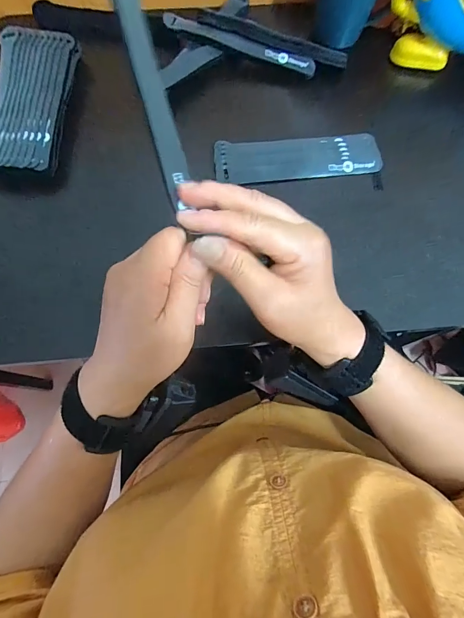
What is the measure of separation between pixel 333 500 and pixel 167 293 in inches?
7.27

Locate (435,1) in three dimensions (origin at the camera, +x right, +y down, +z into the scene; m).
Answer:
(0.233, -0.354, 0.393)

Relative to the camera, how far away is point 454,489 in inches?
11.14

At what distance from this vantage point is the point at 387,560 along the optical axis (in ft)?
0.65

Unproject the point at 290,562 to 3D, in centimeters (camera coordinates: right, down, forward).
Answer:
(3.6, 15.7, 21.2)

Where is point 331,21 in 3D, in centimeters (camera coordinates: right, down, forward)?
(13.4, -38.7, 46.1)

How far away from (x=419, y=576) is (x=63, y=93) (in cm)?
55.9

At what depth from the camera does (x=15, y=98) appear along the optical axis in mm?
401

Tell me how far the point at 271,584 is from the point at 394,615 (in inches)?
2.61

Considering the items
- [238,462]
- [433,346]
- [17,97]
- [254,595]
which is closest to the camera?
[254,595]

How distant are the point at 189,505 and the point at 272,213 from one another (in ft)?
0.69

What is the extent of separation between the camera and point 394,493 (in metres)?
0.24

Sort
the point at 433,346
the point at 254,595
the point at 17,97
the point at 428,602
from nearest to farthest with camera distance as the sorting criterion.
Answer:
the point at 428,602
the point at 254,595
the point at 17,97
the point at 433,346

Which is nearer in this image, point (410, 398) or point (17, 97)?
point (410, 398)

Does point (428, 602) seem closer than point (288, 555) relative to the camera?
Yes

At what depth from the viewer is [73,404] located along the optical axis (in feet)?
0.81

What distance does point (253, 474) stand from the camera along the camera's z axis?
266 millimetres

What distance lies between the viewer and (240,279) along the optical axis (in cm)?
22.3

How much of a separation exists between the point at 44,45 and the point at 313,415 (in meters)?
0.54

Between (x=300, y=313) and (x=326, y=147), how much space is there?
28.8 centimetres

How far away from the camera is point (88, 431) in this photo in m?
0.24

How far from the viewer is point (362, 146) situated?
1.391ft

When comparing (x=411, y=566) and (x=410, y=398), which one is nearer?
(x=411, y=566)
